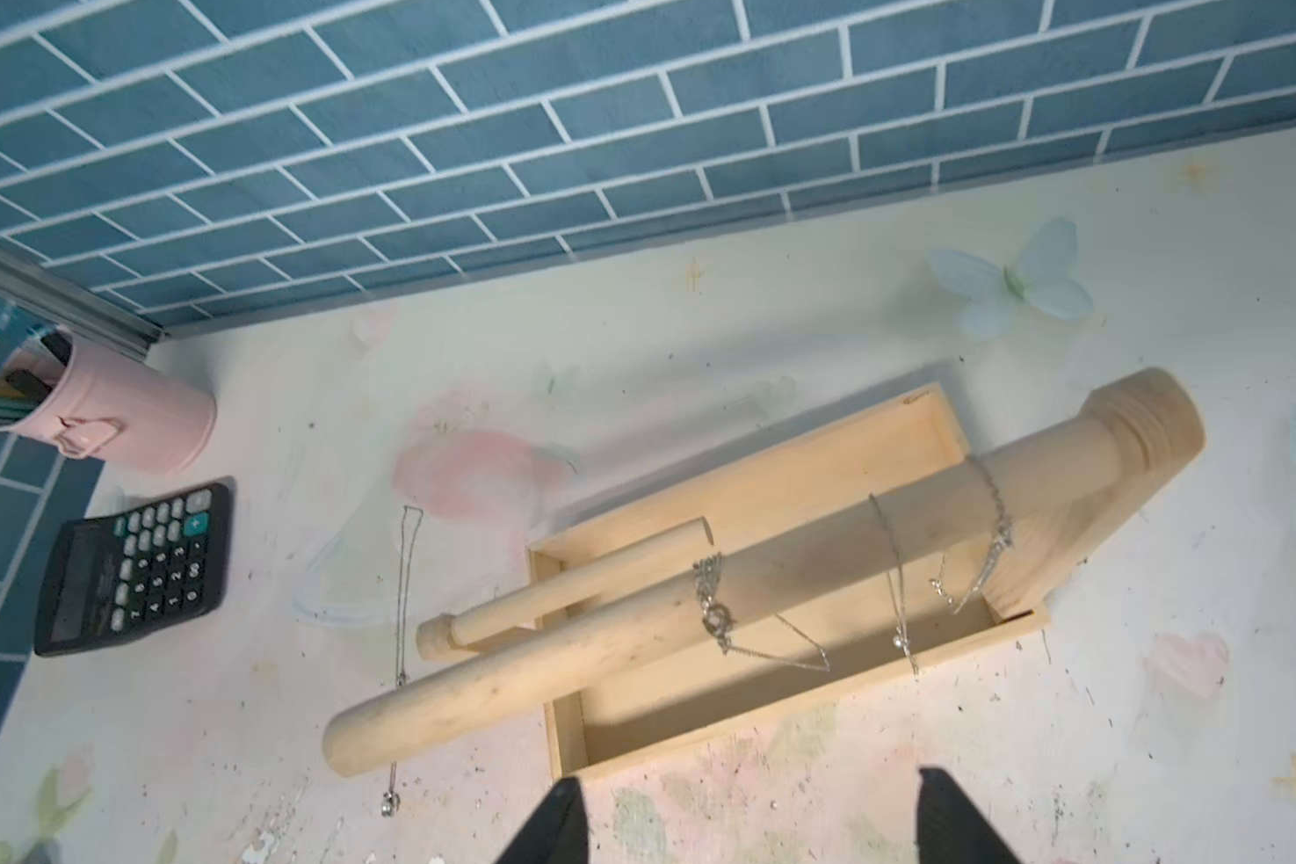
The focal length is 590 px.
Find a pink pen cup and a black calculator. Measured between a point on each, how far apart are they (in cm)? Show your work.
Pink pen cup: pixel (126, 415), depth ≈ 53.2 cm
Black calculator: pixel (139, 565), depth ≈ 53.2 cm
Offset in the image plane ≈ 12.7 cm
Depth offset = 53.2 - 53.2 = 0.0 cm
Distance = √(offset in the image plane² + depth offset²) = √(12.7² + 0.0²) = 12.7 cm
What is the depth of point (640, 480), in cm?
46.7
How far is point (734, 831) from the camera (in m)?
0.37
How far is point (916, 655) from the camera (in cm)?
36.7
